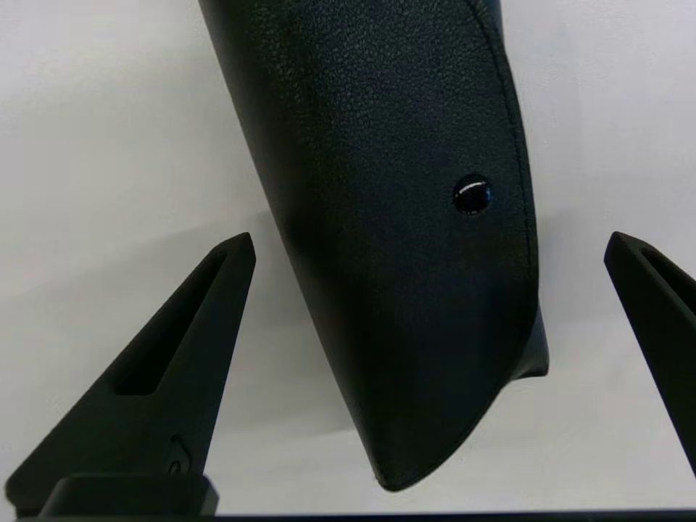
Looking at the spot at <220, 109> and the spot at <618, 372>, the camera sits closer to the spot at <220, 109>.
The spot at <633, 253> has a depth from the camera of 10.4 centimeters.
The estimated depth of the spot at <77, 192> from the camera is 15.1 centimeters.
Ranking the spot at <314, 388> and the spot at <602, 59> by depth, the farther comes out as the spot at <314, 388>.
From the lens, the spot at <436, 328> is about 12.1 centimeters away.
